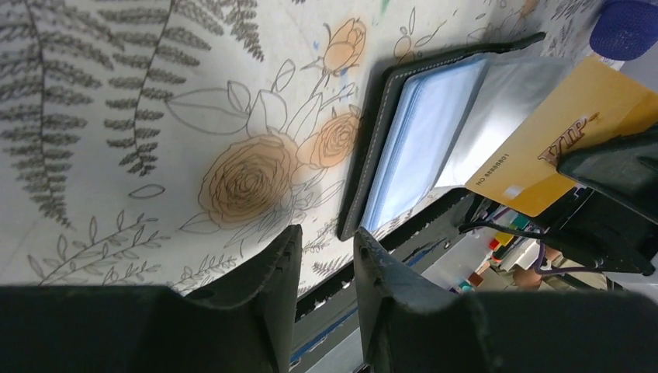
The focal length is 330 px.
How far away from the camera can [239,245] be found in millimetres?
139

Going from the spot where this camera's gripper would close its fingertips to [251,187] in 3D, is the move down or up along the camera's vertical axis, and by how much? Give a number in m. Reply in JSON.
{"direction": "up", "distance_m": 0.020}

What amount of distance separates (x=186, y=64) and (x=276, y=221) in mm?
80

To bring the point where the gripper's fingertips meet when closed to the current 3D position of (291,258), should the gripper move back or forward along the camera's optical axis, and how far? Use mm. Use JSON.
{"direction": "back", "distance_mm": 41}

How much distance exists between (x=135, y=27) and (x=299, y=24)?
0.044 metres

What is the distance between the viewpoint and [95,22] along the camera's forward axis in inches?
2.56

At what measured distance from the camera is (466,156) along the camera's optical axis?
0.723 ft

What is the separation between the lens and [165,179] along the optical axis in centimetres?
9.7

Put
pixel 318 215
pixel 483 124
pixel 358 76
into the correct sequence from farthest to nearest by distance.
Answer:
1. pixel 483 124
2. pixel 318 215
3. pixel 358 76

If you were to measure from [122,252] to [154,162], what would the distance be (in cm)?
3.3

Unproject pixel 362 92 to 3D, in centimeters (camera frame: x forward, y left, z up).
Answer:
(13.2, -1.3, 3.9)

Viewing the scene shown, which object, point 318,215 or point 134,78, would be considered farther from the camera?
point 318,215

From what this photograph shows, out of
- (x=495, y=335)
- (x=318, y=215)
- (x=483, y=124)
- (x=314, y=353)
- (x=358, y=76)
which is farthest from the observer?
(x=314, y=353)

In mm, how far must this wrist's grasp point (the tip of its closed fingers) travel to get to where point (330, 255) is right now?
62

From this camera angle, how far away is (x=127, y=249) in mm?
103

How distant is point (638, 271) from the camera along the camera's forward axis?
32.6 centimetres

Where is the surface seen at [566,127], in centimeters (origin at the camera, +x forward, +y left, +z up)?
(16.6, -11.8, 3.1)

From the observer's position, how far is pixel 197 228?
4.60 inches

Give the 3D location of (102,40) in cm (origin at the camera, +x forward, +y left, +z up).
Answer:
(6.7, 4.7, 3.1)

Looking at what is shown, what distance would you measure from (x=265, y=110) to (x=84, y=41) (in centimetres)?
5.0

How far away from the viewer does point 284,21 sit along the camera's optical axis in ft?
0.301

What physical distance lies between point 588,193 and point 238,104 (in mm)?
424

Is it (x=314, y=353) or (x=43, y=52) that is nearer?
(x=43, y=52)

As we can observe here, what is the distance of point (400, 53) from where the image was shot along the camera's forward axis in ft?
0.441

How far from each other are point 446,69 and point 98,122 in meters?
0.134

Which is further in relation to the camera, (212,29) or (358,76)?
(358,76)

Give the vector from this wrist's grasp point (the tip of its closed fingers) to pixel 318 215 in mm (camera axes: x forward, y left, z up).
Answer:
(18, 4, 6)
